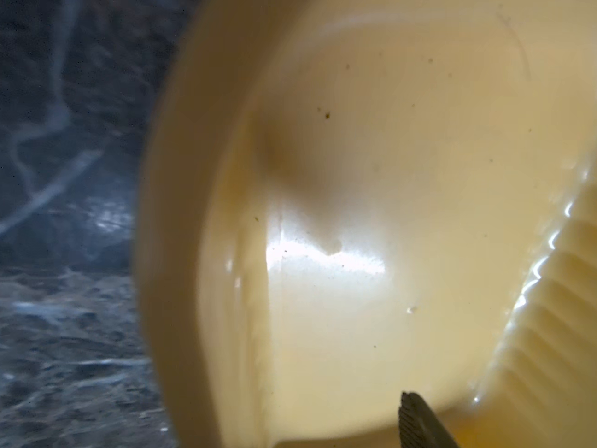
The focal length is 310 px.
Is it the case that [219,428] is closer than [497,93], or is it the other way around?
[219,428]

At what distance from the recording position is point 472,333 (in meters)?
0.14

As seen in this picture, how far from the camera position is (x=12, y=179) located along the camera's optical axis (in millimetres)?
85

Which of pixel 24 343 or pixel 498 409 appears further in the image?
pixel 498 409

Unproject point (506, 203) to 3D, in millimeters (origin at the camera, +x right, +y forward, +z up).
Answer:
(82, 116, 7)

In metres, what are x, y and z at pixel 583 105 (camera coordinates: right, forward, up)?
(0.101, 0.103, 0.039)

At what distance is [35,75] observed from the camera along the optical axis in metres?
0.08

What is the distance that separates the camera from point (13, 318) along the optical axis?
0.336 ft

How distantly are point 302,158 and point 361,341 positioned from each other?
0.262 ft

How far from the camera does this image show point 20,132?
8.1cm

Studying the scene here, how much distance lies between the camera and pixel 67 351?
11.2cm

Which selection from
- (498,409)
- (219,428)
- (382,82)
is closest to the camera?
(219,428)

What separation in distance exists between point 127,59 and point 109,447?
0.15 meters

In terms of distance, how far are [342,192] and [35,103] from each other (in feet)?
0.27

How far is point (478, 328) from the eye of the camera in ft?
0.47

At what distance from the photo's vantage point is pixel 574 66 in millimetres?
96

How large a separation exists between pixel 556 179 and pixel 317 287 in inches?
4.05

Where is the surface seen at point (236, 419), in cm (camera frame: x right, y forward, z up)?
(-1.7, 8.8, -5.2)

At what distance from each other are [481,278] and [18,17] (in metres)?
0.16

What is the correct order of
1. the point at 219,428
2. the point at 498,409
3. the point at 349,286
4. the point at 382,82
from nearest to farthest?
the point at 219,428
the point at 382,82
the point at 349,286
the point at 498,409

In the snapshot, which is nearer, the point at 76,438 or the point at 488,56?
the point at 488,56

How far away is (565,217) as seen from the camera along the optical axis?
0.413ft

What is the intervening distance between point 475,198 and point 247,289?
8.9 cm
